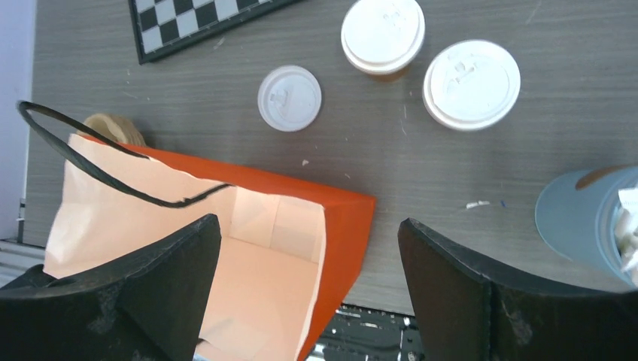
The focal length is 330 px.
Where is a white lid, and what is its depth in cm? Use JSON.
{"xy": [472, 75], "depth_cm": 31.6}
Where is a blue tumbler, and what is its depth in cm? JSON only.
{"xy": [577, 212], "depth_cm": 28.5}
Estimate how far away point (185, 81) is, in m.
0.53
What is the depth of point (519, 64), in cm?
39.2
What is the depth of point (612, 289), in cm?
36.3
